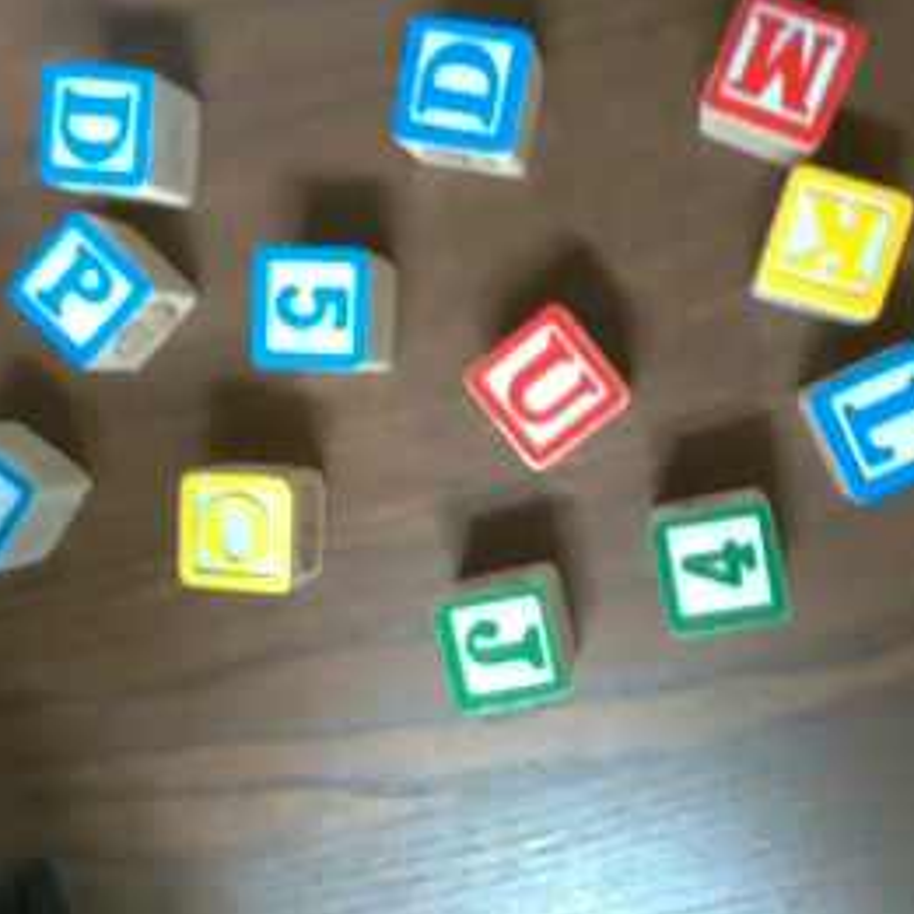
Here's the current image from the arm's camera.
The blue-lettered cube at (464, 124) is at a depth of 27.9 cm.
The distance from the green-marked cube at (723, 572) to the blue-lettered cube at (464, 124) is 12.7 cm.
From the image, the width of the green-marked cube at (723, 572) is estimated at 3.0 cm.
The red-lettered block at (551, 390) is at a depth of 28.3 cm.
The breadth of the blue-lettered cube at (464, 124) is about 3.4 cm.
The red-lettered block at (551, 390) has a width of 3.1 cm.
